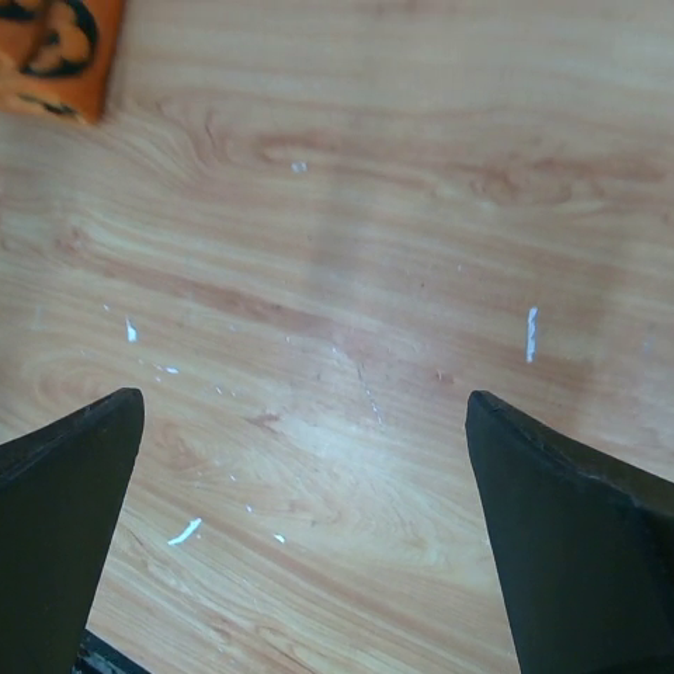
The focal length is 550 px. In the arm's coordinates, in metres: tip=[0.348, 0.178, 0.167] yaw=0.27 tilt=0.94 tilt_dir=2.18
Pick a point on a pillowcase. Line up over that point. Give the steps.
Pillowcase: pixel (7, 56)
Where the gripper would land: (430, 370)
Error right in the picture ≈ -0.233 m
Error up in the picture ≈ 0.181 m
Picture right, in the arm's axes = (cos(yaw), sin(yaw)) = (cos(0.27), sin(0.27)) = (0.964, 0.267)
Picture up, in the arm's axes = (-sin(yaw), cos(yaw)) = (-0.267, 0.964)
Move = error right × picture right + error up × picture up = -0.233 × (0.964, 0.267) + 0.181 × (-0.267, 0.964) = (-0.273, 0.112) m
Target = tip + move = (0.348, 0.178) + (-0.273, 0.112) = (0.075, 0.290) m
Distance to move = √((-0.273)² + 0.112²) = 0.295 m
Lined up already (within 0.02 m)? 0.295 ≥ 0.02, so no
